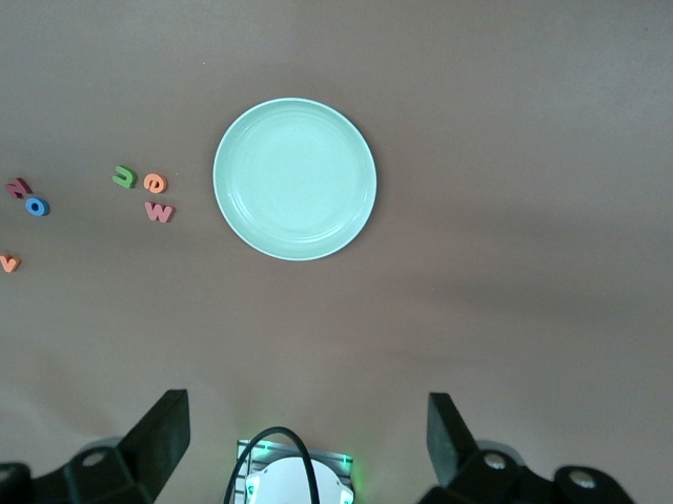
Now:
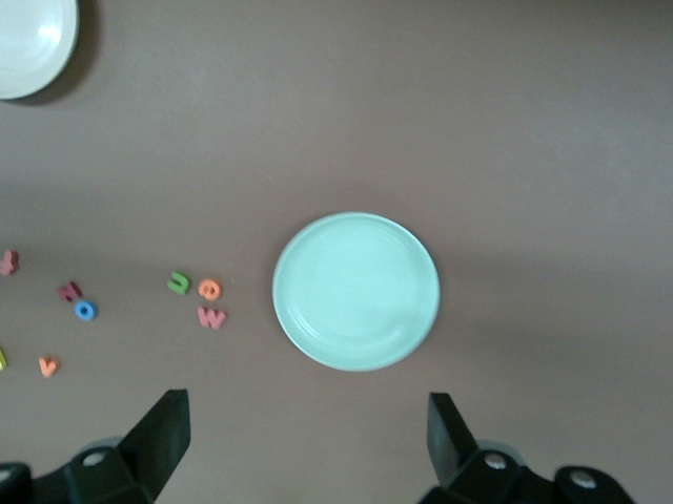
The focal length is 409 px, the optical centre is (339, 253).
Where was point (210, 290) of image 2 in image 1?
[155, 184]
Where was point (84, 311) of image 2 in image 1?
[35, 207]
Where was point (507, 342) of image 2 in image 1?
[448, 234]
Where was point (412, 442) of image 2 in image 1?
[359, 332]
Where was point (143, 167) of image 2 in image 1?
[73, 53]
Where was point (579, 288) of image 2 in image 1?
[521, 178]
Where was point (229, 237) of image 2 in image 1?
[169, 129]
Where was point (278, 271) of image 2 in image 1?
[216, 160]
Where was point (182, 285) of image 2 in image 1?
[127, 179]
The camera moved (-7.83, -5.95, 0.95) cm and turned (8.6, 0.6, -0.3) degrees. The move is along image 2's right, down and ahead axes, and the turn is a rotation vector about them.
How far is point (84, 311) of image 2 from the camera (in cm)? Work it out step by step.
Match in image 1: (35, 207)
Lens distortion: small
Without the rotation = (35, 207) rotated by (-8.6, -0.6, 0.3) degrees = (30, 267)
Parallax in x = 30 - 84 = -54 px
Pixels from centre = 30 - 339 = -309 px
Depth = (focal length * move right - pixels from centre * move ahead) / parallax = (409 * (-7.83) - (-309) * 0.95) / (-54) = (-3202.47 - (-293.55)) / (-54) = -2908.92 / (-54) = 53.9 cm
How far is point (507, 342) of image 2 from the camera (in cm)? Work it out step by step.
Match in image 1: (448, 234)
Lens distortion: small
Without the rotation = (448, 234) rotated by (-8.6, -0.6, 0.3) degrees = (444, 296)
Parallax in x = 444 - 507 = -63 px
Pixels from centre = 444 - 339 = 105 px
Depth = (focal length * move right - pixels from centre * move ahead) / parallax = (409 * (-7.83) - 105 * 0.95) / (-63) = (-3202.47 - 99.75) / (-63) = -3302.22 / (-63) = 52.4 cm
